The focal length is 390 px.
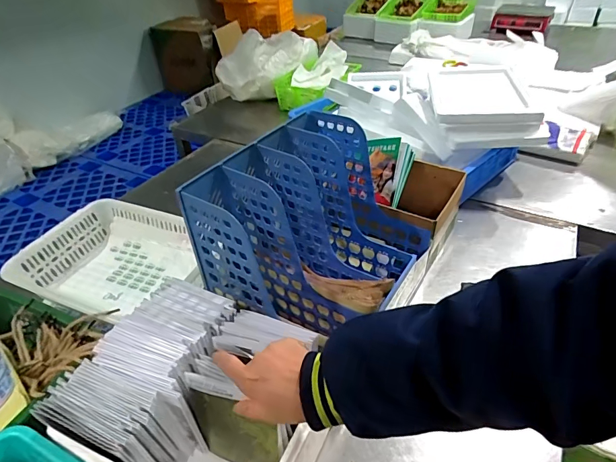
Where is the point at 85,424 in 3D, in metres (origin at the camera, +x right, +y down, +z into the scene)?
(-0.234, 0.203, 0.408)

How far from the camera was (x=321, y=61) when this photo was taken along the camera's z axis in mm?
1469

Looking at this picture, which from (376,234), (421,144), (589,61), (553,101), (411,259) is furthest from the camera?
(589,61)

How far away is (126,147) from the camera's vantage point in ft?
8.124

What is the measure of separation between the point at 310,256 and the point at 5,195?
2.217 m

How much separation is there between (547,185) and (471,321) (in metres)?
0.881

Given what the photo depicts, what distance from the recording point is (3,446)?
0.462m

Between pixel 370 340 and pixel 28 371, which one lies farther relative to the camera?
pixel 28 371

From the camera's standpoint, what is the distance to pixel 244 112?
1.466 m

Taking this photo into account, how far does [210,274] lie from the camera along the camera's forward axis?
0.591 m

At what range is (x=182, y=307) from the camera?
0.526m

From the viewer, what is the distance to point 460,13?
1.820m

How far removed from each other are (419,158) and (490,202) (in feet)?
0.788

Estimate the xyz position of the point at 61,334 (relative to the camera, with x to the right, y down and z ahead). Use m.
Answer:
(-0.385, 0.162, 0.607)

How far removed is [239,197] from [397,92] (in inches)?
34.91

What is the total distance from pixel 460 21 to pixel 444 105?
0.978m

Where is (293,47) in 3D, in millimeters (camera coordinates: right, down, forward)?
(-52, -662, 1398)

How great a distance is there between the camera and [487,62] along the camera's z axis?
1581 mm

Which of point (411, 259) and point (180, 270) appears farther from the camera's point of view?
point (180, 270)

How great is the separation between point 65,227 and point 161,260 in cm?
21.2

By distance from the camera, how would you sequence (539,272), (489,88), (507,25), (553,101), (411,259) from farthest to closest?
(507,25) > (553,101) > (489,88) > (411,259) > (539,272)

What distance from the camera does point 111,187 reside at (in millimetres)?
2186
